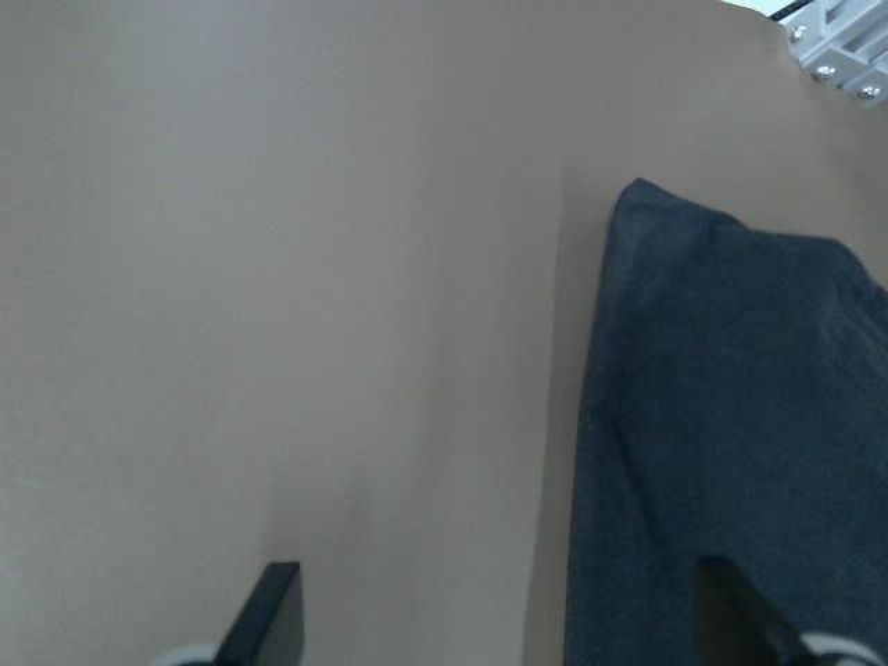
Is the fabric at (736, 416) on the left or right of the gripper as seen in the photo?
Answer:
Right for the fabric at (736, 416).
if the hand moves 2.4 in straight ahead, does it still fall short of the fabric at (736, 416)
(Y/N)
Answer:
Y
